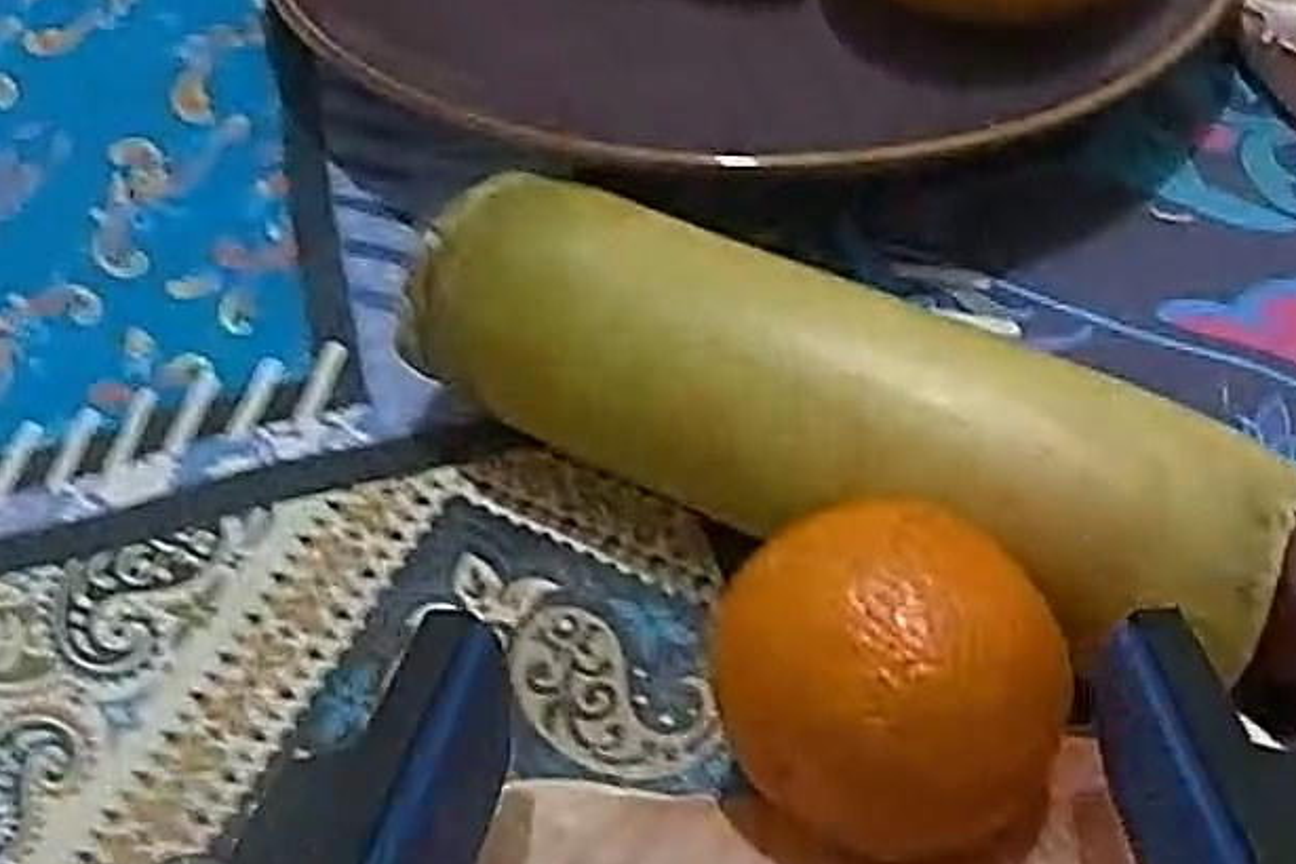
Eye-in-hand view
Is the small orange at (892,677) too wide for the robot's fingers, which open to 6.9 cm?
no
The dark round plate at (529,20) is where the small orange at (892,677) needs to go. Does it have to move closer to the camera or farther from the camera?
farther
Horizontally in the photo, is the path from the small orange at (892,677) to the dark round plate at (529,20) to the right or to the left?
left
